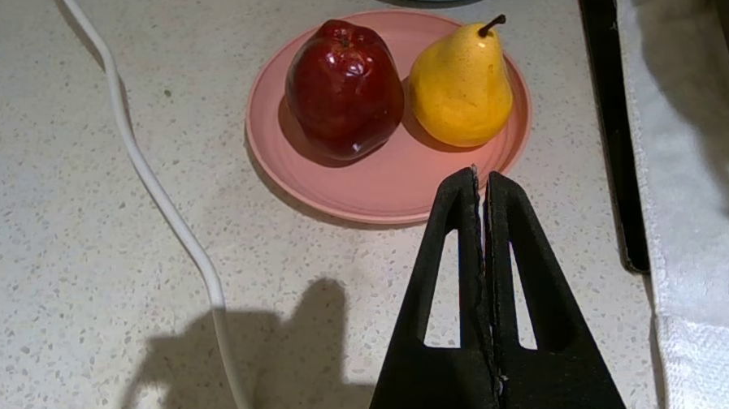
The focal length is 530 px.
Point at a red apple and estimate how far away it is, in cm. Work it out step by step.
Pixel: (344, 91)
Edge pixels: (313, 35), (378, 146)
Size in pixels = sqrt((378 - 313)**2 + (146 - 35)**2) = 129 px
Physical size ~ 7.4 cm
Distance from the camera = focal length * physical size / size in pixels = 530 * 7.4 / 129 = 30.4 cm
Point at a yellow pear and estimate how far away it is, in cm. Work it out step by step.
Pixel: (459, 77)
Edge pixels: (455, 31), (466, 147)
Size in pixels = sqrt((466 - 455)**2 + (147 - 31)**2) = 117 px
Physical size ~ 7.2 cm
Distance from the camera = focal length * physical size / size in pixels = 530 * 7.2 / 117 = 32.6 cm
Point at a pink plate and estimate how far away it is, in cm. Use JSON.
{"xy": [376, 191], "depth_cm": 33.2}
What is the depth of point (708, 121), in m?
0.367
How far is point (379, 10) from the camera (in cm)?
40.2
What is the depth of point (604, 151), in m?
0.358
